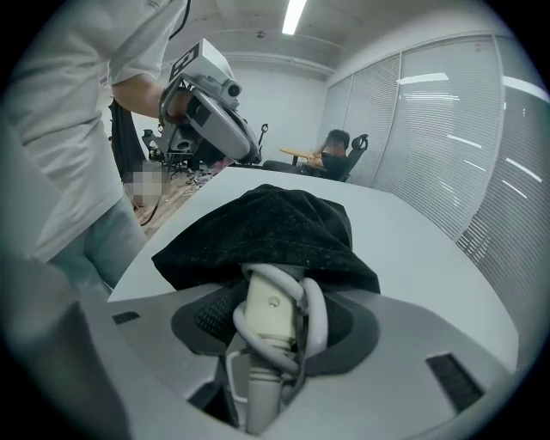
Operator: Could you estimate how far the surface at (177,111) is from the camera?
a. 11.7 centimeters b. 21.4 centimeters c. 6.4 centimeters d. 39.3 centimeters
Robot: a.
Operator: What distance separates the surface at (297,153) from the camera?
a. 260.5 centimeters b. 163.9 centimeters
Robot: b.
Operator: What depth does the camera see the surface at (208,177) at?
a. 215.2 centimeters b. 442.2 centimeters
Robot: a.
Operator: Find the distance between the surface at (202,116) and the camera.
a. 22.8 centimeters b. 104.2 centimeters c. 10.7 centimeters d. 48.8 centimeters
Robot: c.
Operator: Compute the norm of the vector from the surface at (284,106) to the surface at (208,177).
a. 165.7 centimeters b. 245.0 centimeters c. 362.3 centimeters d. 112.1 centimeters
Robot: b.
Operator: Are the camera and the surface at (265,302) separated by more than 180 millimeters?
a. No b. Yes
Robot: a.
